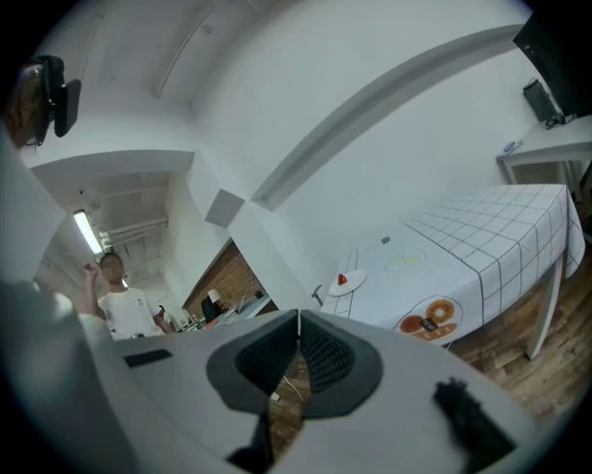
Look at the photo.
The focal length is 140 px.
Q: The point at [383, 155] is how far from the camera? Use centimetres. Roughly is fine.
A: 67 centimetres.
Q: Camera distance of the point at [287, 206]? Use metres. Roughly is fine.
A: 1.04 metres.
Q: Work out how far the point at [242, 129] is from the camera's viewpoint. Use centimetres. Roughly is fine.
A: 87 centimetres.
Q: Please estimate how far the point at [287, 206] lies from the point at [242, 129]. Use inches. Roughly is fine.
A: 26 inches.
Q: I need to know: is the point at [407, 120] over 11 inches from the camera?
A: Yes.
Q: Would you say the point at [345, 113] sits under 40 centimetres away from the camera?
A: No.
